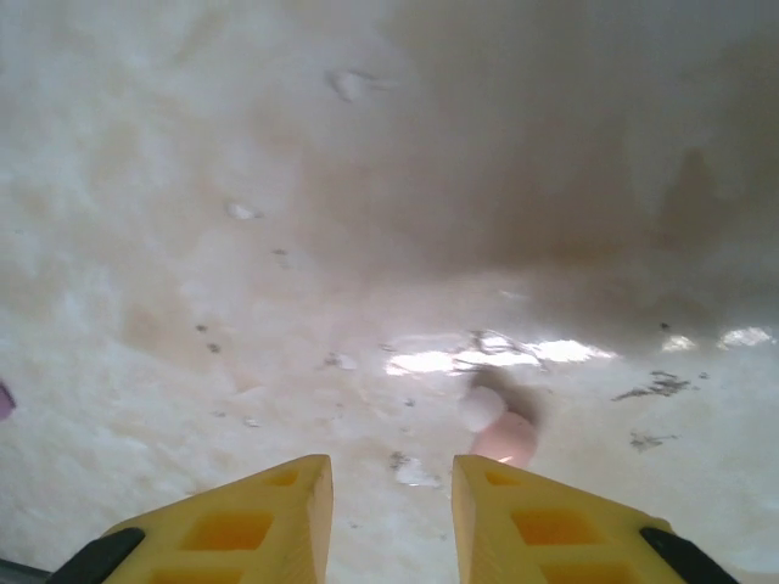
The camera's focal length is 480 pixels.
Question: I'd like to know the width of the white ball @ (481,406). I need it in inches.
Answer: 0.5

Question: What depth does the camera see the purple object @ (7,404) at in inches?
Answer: 10.1

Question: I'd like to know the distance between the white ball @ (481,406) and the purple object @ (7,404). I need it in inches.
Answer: 10.5

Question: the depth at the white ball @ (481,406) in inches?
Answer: 4.9

